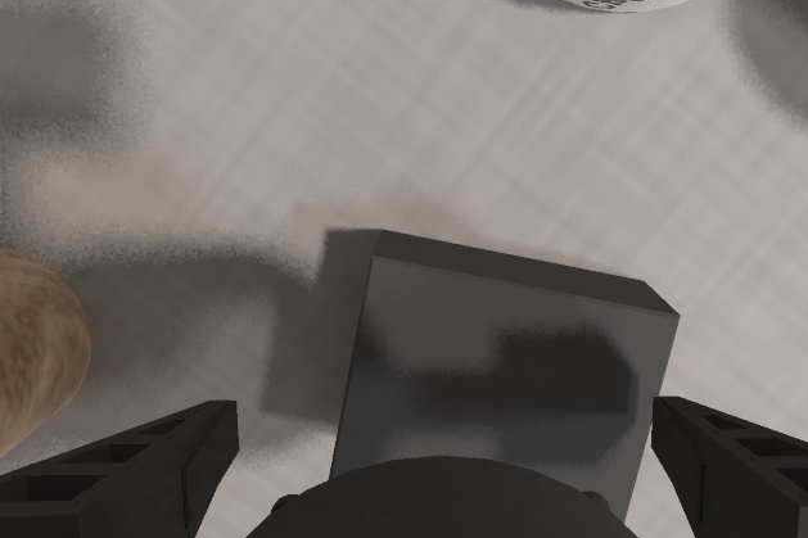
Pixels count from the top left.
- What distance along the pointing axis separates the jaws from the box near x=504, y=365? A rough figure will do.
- 1 cm ahead.
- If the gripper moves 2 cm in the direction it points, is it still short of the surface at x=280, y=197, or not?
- Yep.
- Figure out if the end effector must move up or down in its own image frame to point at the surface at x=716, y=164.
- That's a move up.
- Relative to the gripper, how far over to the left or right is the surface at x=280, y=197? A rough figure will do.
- Close to 4 cm left.
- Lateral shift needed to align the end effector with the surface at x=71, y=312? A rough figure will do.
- 10 cm left, more or less.
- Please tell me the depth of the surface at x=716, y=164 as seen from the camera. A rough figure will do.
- 18 cm.
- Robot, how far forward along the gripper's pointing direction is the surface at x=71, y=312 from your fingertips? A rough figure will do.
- 4 cm from the fingertips.
